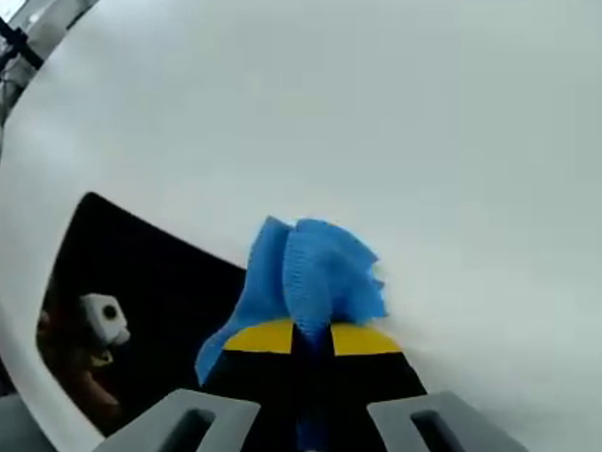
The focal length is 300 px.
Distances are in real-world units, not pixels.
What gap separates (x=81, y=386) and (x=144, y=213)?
0.143 meters

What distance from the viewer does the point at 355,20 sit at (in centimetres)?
20.0

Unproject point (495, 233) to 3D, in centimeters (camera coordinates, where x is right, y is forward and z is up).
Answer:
(10.1, 13.2, -0.7)

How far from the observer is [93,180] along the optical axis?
21.0 centimetres

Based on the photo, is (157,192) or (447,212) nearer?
(447,212)

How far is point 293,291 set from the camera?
107 millimetres

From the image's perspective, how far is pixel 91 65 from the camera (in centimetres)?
29.6

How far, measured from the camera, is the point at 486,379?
0.112m

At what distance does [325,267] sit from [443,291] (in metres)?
0.065

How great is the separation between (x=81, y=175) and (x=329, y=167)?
225mm

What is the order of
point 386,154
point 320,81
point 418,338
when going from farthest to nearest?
point 320,81 → point 386,154 → point 418,338

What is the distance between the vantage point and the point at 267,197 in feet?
0.547

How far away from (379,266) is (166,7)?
41.2 centimetres

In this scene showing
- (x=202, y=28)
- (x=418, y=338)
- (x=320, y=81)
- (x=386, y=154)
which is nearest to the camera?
(x=418, y=338)

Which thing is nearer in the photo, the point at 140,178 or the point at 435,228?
the point at 435,228

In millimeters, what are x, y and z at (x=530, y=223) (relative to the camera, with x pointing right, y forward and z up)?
(124, 128, -3)

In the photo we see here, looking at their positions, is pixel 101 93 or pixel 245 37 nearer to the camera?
pixel 245 37

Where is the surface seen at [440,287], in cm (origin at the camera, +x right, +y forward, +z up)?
(6.7, 13.2, -3.1)

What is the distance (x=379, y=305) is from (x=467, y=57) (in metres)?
0.183

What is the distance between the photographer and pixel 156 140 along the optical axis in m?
0.204

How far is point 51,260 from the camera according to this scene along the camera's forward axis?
0.645 feet

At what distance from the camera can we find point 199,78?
216mm

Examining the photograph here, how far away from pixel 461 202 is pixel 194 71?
230 millimetres
